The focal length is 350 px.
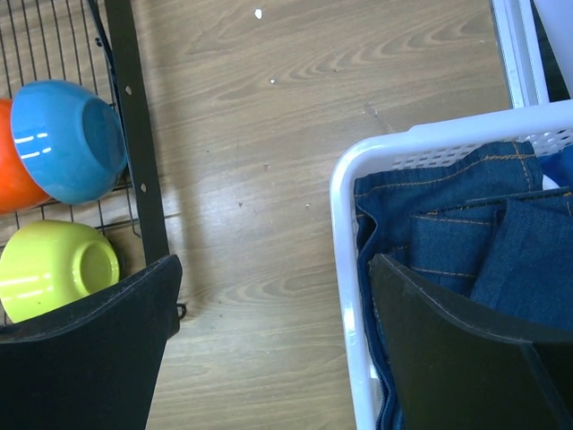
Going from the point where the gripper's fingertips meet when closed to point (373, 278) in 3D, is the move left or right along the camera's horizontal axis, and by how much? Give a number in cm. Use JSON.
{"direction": "right", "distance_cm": 4.0}

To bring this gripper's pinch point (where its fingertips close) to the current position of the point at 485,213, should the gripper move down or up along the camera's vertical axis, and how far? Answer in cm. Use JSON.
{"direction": "up", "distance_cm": 2.2}

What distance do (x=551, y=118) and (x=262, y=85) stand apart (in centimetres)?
25.6

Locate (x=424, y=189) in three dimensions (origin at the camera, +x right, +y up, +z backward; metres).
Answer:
(0.111, 0.022, -0.285)

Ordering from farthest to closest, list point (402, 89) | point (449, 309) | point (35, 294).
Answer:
point (402, 89) > point (35, 294) > point (449, 309)

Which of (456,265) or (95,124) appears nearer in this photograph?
(456,265)

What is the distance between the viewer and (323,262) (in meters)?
0.363

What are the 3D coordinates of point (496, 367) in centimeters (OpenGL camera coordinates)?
(3.5, -2.5, -5.8)

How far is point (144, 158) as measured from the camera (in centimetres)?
34.4

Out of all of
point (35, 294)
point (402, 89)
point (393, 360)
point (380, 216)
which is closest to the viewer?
point (393, 360)

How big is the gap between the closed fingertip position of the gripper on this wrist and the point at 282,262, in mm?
222

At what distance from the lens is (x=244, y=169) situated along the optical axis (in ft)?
1.228

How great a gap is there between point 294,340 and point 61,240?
242 millimetres

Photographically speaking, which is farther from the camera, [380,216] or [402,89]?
[402,89]

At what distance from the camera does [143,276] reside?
11.6 cm

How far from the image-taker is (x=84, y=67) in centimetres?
40.2

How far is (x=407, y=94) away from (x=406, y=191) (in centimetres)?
11.7

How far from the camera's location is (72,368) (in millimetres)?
75

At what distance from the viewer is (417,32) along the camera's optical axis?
0.345 m

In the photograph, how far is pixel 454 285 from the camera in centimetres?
24.6

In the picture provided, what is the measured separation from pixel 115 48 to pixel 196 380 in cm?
34.9

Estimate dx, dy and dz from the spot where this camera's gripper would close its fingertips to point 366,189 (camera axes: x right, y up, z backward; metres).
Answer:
(0.065, 0.040, -0.118)

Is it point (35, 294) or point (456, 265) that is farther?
point (35, 294)

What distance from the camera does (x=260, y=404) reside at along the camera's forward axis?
37.5 centimetres

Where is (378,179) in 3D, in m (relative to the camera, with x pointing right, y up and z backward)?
(0.073, 0.030, -0.286)

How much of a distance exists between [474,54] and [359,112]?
12.2 centimetres

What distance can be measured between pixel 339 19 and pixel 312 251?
0.785 ft
